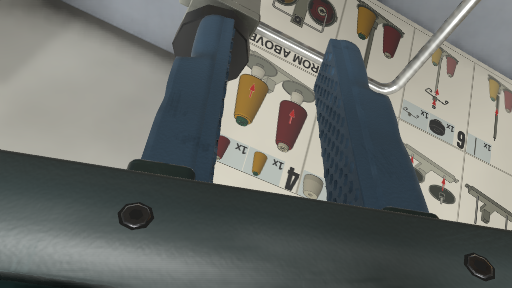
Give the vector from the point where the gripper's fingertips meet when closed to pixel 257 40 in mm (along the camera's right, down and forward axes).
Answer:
(-5, -77, 307)

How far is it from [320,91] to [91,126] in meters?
0.374

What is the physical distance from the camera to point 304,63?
0.473 metres

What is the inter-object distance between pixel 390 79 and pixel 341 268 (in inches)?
19.17

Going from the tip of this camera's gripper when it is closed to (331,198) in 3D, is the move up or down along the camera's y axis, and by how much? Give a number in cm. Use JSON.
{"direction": "down", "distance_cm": 4.4}

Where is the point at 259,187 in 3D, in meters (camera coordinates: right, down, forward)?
(0.003, 0.041, 0.416)

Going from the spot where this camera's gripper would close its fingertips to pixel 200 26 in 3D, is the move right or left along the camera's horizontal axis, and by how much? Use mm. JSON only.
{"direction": "left", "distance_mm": 24}

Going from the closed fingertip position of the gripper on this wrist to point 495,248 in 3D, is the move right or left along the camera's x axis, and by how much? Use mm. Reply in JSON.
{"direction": "right", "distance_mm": 30}

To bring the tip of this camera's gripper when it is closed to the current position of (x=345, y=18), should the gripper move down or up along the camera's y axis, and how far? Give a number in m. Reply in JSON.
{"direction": "up", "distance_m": 0.115}

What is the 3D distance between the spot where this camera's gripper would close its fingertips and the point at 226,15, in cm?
2.9

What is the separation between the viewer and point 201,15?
6.35 inches

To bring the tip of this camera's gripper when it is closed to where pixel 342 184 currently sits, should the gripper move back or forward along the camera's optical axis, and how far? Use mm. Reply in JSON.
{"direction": "back", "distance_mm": 46}

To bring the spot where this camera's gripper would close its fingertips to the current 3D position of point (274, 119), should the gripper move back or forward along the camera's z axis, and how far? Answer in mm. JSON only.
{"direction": "forward", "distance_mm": 291}

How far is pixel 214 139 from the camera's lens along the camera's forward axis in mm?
96

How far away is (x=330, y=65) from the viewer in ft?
0.449

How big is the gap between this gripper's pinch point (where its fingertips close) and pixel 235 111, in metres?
0.278

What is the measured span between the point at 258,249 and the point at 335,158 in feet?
0.196

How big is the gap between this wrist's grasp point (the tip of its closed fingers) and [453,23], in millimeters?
97

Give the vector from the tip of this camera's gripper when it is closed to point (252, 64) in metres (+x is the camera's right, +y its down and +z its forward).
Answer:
(-0.010, -0.050, 0.298)

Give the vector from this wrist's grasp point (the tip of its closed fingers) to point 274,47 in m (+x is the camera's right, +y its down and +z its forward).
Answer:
(0.013, -0.071, 0.313)
